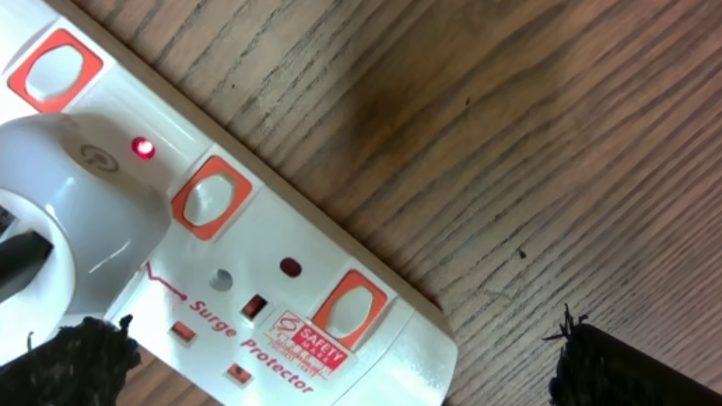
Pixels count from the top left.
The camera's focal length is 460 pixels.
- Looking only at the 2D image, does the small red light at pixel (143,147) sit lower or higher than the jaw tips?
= higher
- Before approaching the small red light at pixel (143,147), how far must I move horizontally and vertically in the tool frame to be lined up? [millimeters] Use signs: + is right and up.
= (-58, 26)
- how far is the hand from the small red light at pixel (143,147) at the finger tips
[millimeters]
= 81
